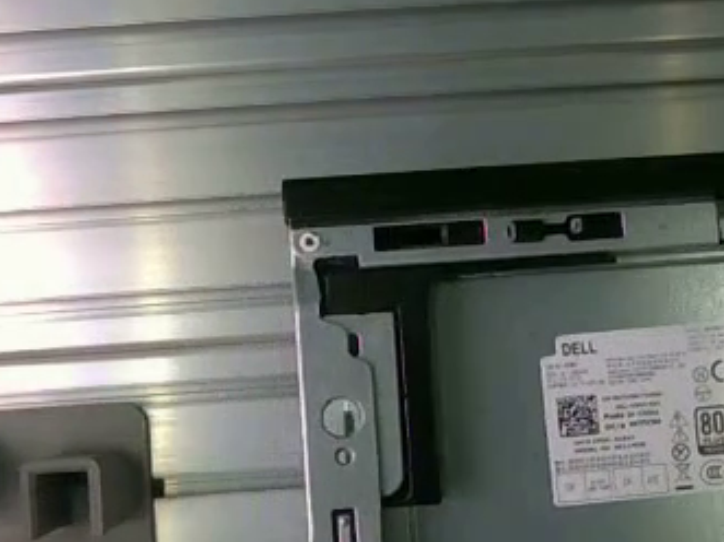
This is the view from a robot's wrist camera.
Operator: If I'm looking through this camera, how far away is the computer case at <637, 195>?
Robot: Approximately 21.1 centimetres.
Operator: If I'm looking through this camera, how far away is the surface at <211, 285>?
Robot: Approximately 37.5 centimetres.
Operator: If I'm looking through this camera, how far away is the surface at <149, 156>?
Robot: Approximately 38.0 centimetres.
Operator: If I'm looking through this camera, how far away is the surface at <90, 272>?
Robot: Approximately 37.4 centimetres.
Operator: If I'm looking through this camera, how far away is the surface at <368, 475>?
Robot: Approximately 19.7 centimetres.
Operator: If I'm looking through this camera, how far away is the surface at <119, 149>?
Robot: Approximately 38.0 centimetres.
